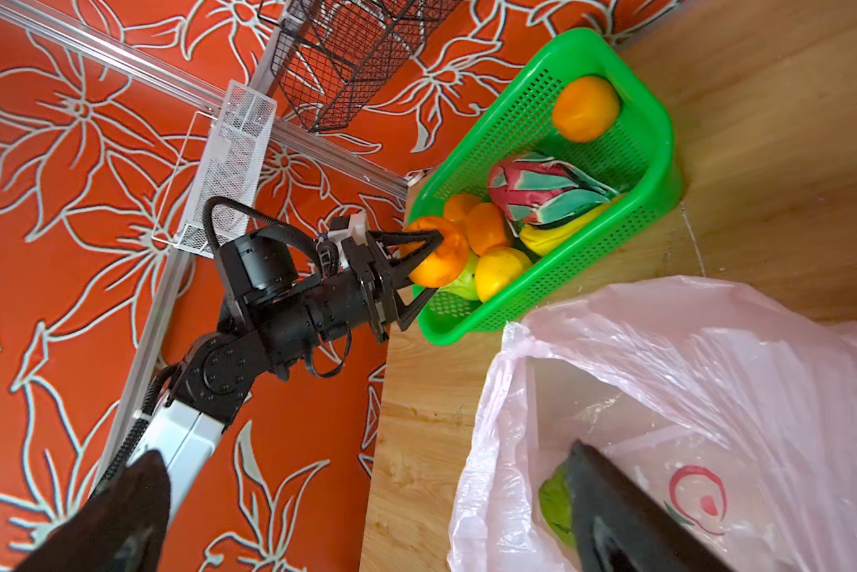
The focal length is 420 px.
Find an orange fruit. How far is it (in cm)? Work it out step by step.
Pixel: (587, 103)
Edges: (565, 88), (606, 129)
Span in the image = sqrt((606 - 565)^2 + (129 - 88)^2) = 58 px
Physical span ≈ 7.1 cm
Depth = focal length * physical span / span in the image = 420 * 7.1 / 58 = 51.4 cm
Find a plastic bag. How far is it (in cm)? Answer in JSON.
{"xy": [851, 439], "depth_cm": 15.7}
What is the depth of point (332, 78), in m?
0.725
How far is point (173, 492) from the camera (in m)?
0.333
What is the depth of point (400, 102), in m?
0.768
